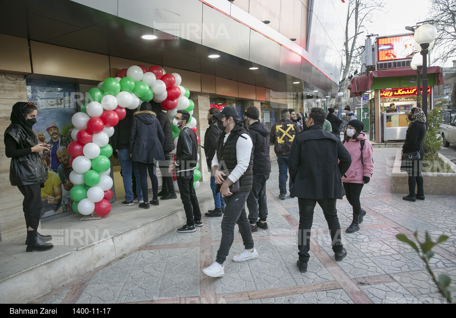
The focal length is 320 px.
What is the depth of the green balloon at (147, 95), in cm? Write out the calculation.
Opposite edges: (151, 88), (141, 100)
Physical size: about 28.2 cm
Size in the image = sqrt((151 - 141)^2 + (100 - 88)^2) = 16 px
Depth = focal length * physical size / size in the image = 320 * 28.2 / 16 = 564.0 cm
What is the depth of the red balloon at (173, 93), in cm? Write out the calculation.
Opposite edges: (173, 85), (173, 100)
Physical size: about 29.0 cm
Size in the image = 100 - 85 = 15 px
Depth = focal length * physical size / size in the image = 320 * 29.0 / 15 = 618.7 cm
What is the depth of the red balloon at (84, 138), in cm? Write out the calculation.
Opposite edges: (76, 136), (92, 136)
Physical size: about 24.3 cm
Size in the image = 92 - 76 = 16 px
Depth = focal length * physical size / size in the image = 320 * 24.3 / 16 = 486.0 cm
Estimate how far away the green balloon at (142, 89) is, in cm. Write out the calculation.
Opposite edges: (141, 81), (141, 98)
Physical size: about 30.1 cm
Size in the image = 98 - 81 = 17 px
Depth = focal length * physical size / size in the image = 320 * 30.1 / 17 = 566.6 cm
